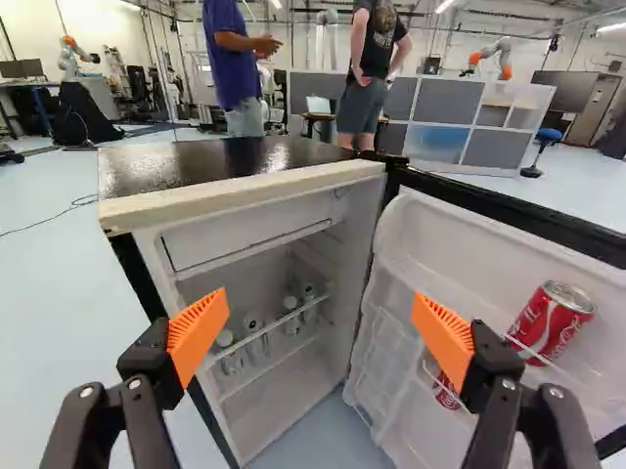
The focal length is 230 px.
Q: Actual length of the red can at (559, 308), please. I need it in metres.
A: 0.091 m.
Q: Give me the range from the camera to the fridge at (350, 236). I need it in metres.
A: 0.603 m.
Q: How much distance separates the camera from the red can at (559, 308)? I need it in metres.
A: 0.255 m.
